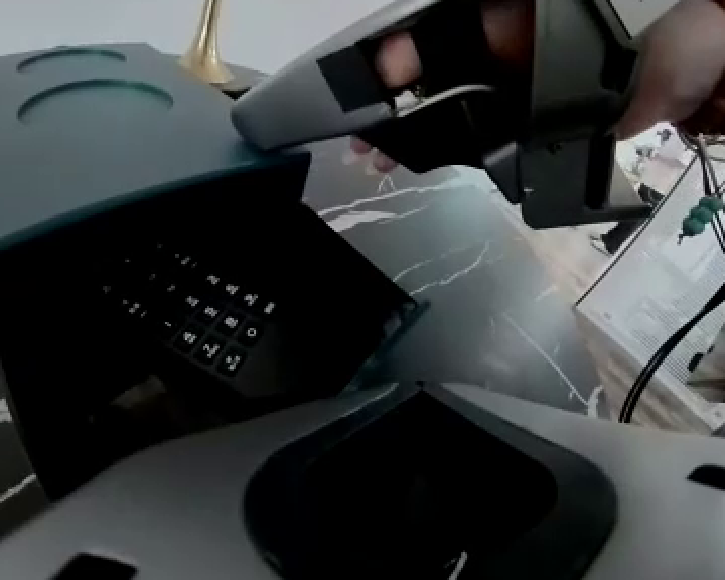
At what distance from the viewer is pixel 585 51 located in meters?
0.057

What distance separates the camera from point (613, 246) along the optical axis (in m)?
2.095

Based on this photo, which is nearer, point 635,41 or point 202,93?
point 635,41

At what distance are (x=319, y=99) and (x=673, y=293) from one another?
2.027m

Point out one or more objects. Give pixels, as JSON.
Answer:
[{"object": "container", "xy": [43, 389]}, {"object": "tilted teal lid", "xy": [75, 148]}]

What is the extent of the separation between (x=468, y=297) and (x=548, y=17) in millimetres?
179

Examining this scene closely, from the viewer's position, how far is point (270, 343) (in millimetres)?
144

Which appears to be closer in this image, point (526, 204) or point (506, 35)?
point (506, 35)

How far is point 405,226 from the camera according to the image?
24.9 centimetres

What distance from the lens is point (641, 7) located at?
0.039 metres

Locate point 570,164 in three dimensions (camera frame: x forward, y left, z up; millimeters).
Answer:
(97, -83, 49)

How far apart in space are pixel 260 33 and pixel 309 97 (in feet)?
1.891

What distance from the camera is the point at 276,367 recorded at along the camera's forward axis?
138 mm

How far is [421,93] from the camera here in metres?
0.094

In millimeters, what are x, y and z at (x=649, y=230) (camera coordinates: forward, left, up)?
(1154, -1499, 255)

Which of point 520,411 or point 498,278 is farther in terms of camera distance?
point 498,278

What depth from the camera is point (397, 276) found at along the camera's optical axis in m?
0.204

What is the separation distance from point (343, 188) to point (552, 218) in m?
0.189
